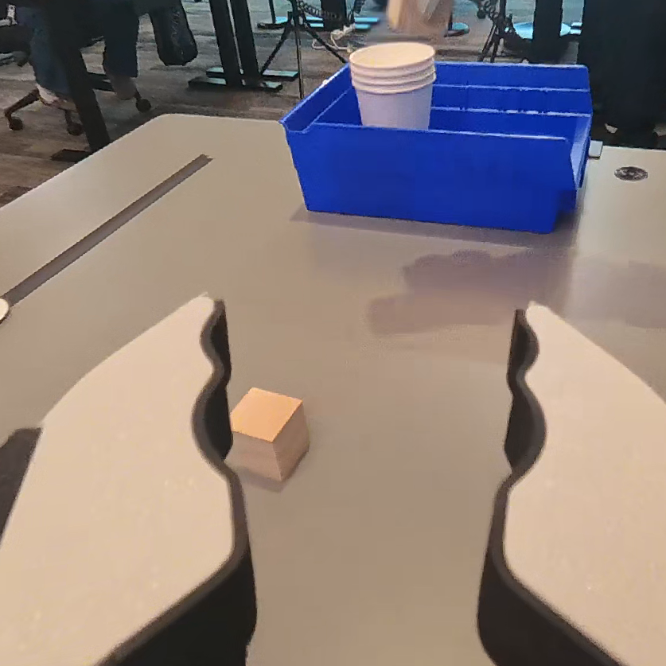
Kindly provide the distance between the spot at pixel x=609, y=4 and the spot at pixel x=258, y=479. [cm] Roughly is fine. 246 cm
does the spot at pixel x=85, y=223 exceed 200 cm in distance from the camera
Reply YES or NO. NO
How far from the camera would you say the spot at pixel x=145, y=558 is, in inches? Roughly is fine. 3 in
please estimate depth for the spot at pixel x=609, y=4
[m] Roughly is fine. 2.25 m
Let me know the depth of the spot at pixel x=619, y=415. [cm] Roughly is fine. 9 cm
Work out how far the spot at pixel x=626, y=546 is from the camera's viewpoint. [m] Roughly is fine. 0.07 m
